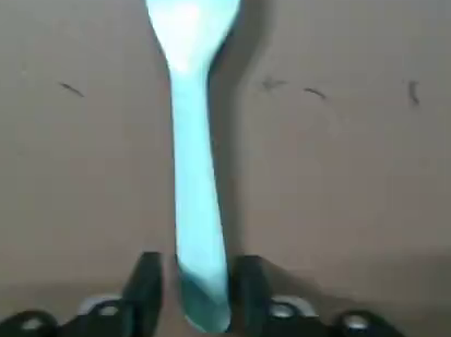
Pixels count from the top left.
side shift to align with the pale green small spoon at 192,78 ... 0.2 centimeters left
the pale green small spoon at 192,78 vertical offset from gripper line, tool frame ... 7.1 centimeters up
